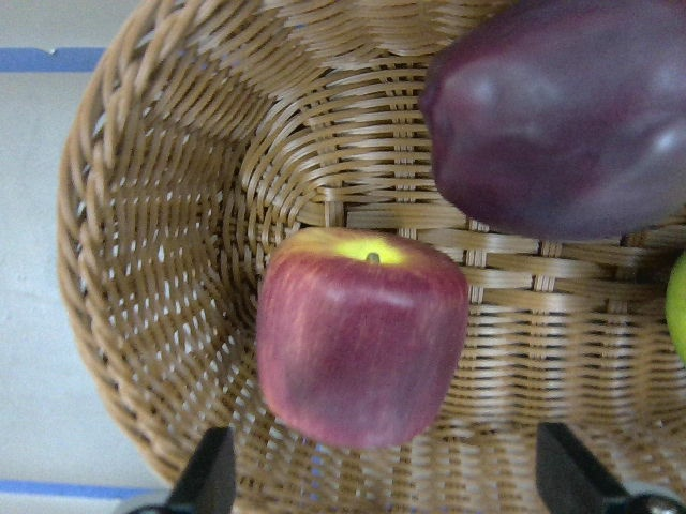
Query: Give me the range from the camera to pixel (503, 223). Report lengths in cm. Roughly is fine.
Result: Its depth is about 17 cm.
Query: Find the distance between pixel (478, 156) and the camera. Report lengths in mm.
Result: That's 153 mm.
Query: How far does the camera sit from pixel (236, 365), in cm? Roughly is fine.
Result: About 23 cm from the camera.
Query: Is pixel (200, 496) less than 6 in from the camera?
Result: Yes.
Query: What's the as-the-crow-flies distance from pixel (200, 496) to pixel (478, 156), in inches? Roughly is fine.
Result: Best guess: 5 in.
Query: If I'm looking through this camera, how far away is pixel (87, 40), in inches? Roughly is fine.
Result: Roughly 8 in from the viewpoint.
